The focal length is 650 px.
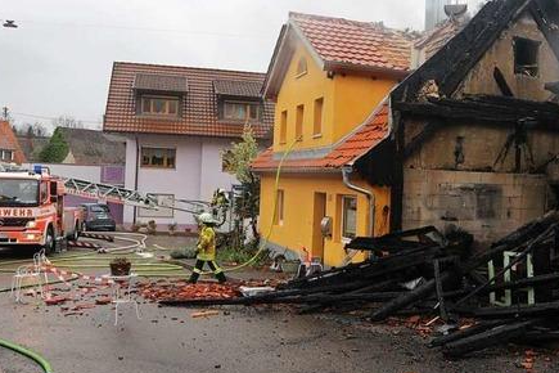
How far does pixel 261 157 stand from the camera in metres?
22.8

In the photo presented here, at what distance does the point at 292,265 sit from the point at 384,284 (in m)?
6.92

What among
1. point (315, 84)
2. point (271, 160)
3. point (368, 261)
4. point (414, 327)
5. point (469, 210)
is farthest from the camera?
point (271, 160)

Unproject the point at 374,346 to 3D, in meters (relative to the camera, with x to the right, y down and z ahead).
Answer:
(1.29, 2.17, 8.84)

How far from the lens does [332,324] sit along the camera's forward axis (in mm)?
10321

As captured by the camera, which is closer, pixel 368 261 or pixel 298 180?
pixel 368 261

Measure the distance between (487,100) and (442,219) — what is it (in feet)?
13.2

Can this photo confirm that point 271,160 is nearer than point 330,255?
No

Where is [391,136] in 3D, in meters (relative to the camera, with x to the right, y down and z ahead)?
(2.34, -1.03, 13.50)

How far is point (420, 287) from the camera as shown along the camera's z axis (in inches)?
410

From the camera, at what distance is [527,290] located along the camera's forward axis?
9742 millimetres

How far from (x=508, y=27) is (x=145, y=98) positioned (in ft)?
79.8

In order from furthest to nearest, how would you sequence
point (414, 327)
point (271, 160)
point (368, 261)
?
point (271, 160) → point (368, 261) → point (414, 327)

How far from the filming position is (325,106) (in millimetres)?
16460

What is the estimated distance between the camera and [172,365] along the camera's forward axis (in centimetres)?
791

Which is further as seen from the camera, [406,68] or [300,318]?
[406,68]

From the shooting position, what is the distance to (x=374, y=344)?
898cm

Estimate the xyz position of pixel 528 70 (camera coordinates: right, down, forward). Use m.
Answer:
(6.01, -2.80, 15.34)

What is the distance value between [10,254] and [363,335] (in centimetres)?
1548

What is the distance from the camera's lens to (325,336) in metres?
9.52

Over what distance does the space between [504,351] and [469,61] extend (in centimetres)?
773

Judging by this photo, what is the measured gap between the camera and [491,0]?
1501 cm

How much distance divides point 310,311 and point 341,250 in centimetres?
439
